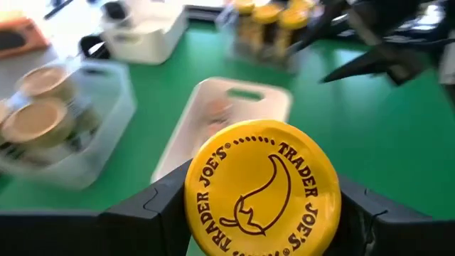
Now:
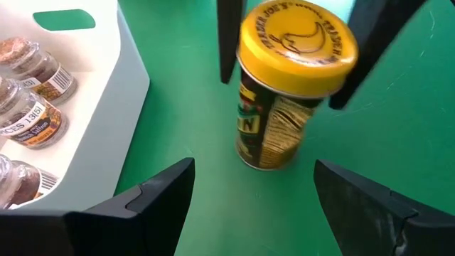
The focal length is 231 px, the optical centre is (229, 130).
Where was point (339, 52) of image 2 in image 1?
moved
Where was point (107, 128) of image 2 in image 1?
hidden
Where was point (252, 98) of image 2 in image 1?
moved
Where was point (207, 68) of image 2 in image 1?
[312, 133]
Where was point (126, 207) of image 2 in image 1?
on the gripper
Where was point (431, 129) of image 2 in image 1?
[444, 199]
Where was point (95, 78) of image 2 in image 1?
hidden
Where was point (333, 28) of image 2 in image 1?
moved
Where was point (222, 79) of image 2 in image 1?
moved
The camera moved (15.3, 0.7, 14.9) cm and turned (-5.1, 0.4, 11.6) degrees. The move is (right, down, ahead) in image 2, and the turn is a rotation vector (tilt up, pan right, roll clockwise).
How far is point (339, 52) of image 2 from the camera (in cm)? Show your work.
In image 1: it moved, so can't triangulate
Depth ≈ 8.8 cm
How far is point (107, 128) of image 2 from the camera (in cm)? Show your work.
In image 1: hidden, so can't triangulate
Depth ≈ 16.0 cm
